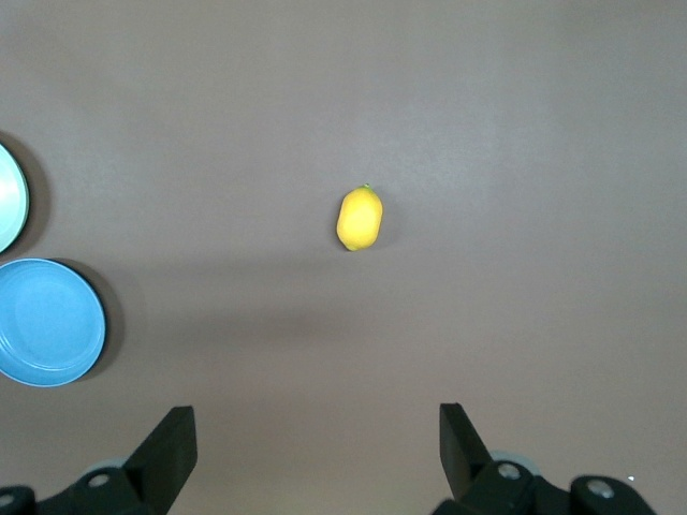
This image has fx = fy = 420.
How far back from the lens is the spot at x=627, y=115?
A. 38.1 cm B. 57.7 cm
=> B
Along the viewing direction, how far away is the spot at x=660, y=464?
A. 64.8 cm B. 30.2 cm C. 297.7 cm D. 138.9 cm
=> A
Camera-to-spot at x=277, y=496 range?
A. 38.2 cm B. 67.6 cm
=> B
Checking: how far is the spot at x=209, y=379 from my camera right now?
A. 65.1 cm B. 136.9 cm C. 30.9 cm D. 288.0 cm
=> A
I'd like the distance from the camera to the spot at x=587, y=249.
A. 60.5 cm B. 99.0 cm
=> A
